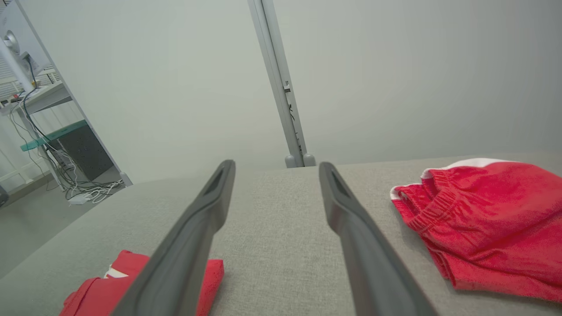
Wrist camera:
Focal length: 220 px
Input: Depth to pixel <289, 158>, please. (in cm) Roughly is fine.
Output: 82
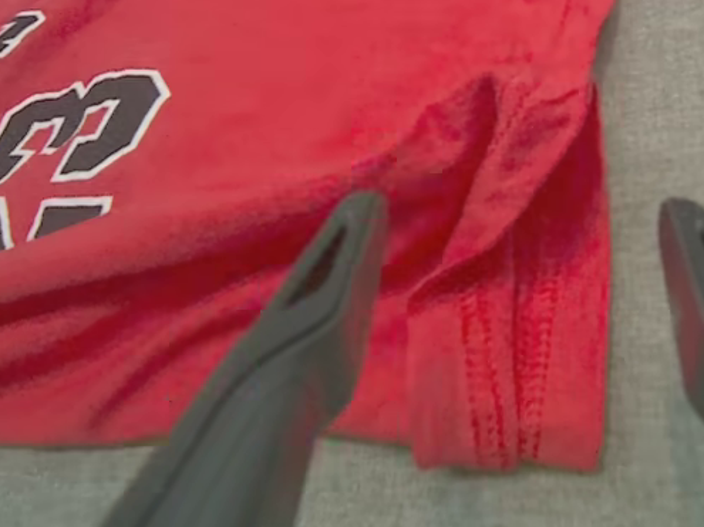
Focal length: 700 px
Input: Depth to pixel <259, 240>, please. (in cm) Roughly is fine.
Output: 17
